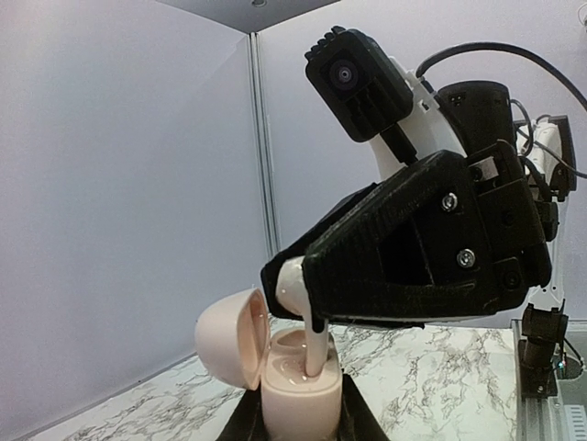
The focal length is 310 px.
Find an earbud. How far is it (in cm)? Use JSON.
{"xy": [290, 293], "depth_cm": 8.1}
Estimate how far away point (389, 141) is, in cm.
14.1
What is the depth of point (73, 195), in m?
0.51
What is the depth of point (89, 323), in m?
0.52
